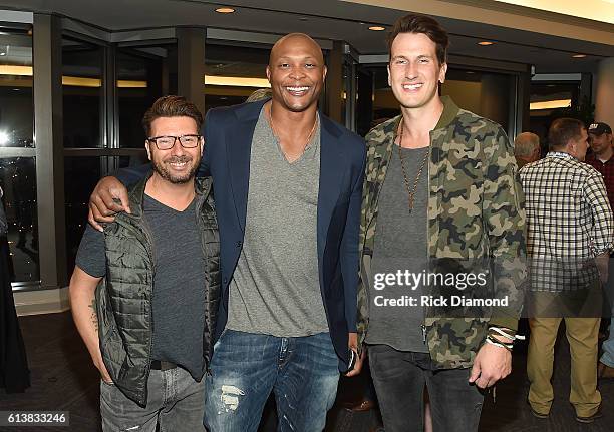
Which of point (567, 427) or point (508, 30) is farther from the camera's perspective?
point (508, 30)

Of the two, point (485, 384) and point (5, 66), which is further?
point (5, 66)

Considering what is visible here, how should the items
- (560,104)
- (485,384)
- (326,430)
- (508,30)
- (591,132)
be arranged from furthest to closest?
1. (560,104)
2. (508,30)
3. (591,132)
4. (326,430)
5. (485,384)

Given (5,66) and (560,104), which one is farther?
(560,104)

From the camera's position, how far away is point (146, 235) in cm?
211

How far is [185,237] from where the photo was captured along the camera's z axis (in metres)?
2.18

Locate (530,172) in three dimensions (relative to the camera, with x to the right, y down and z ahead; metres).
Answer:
(1.35, -0.26, 4.09)

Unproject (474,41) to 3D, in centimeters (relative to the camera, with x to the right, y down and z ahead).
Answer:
(218, -228, 885)

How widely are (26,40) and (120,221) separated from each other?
18.5 ft

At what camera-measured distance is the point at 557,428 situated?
4.08 metres

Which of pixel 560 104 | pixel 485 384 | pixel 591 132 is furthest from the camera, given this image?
pixel 560 104

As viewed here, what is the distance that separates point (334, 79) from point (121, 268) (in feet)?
23.0

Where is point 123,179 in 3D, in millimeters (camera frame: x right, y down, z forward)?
(-611, -121, 2260)

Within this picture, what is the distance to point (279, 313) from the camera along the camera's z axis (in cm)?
226

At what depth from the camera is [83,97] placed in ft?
25.5

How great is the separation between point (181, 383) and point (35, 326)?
4647mm

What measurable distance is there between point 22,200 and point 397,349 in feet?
19.5

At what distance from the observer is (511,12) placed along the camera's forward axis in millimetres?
7656

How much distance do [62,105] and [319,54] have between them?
5.62 meters

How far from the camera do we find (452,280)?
212cm

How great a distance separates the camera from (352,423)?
4.11 m

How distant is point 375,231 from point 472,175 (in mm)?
363

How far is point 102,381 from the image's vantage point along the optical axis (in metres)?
2.26
